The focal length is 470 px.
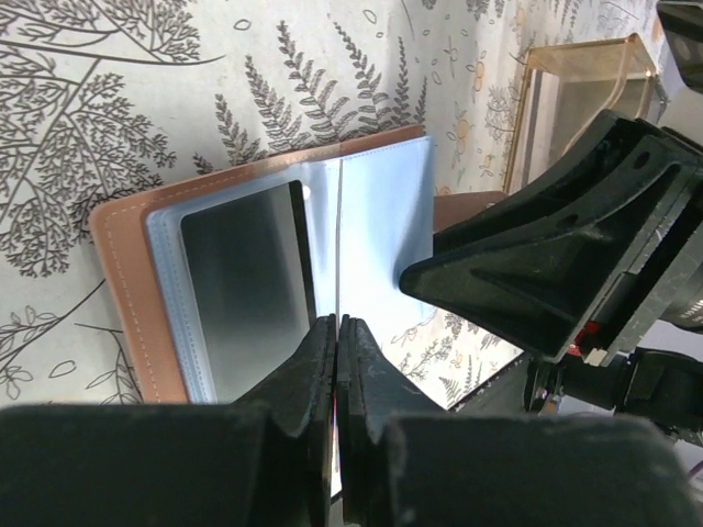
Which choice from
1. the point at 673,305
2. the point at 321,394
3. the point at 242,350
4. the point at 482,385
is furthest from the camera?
the point at 482,385

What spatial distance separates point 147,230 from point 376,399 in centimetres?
8.7

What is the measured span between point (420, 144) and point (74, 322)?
15.4cm

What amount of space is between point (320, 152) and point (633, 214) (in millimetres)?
125

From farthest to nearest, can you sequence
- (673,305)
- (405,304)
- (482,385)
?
(482,385)
(405,304)
(673,305)

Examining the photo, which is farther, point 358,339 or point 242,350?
point 242,350

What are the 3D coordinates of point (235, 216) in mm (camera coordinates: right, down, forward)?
(-38, -15, 153)

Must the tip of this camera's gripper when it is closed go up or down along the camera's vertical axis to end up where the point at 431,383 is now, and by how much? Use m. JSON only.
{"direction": "down", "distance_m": 0.060}

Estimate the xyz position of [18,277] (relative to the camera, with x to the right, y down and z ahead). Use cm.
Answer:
(-8.6, 0.4, 12.0)

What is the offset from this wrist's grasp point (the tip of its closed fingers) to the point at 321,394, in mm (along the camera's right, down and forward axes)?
(-2, 3, -65)

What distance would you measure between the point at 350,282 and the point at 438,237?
60 mm

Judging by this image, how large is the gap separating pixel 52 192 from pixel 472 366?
0.31 m

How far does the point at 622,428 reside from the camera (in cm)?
3.3

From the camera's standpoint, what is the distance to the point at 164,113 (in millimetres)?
140

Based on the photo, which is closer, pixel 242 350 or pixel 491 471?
pixel 491 471

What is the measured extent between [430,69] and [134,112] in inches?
6.17

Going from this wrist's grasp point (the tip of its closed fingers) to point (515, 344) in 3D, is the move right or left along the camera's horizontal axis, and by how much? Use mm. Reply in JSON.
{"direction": "right", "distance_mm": 80}

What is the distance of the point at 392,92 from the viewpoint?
0.722ft

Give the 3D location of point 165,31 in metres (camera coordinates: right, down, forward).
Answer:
(-0.054, -0.067, 0.136)

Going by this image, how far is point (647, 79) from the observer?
0.34 m

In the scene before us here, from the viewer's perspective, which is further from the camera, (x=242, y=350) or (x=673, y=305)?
(x=673, y=305)

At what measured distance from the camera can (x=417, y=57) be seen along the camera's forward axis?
0.755 feet

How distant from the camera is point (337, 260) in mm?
201

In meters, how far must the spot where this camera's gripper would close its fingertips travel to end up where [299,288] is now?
0.04

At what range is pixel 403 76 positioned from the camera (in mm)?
224

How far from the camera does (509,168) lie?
1.095ft

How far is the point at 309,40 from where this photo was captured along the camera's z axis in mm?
177
